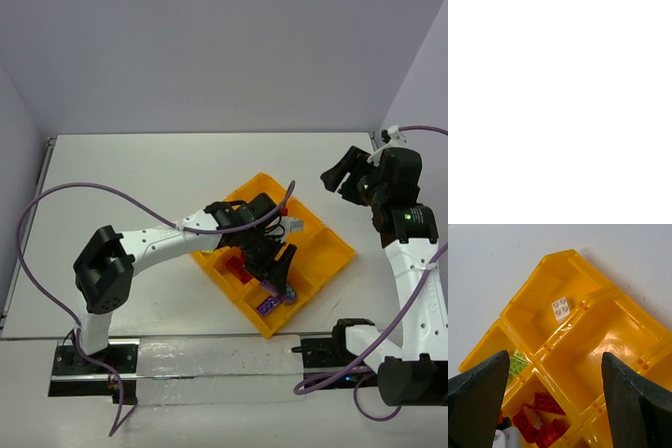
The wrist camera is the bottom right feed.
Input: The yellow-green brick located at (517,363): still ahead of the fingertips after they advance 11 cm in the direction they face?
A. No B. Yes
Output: B
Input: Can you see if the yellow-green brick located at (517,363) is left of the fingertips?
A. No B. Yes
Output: B
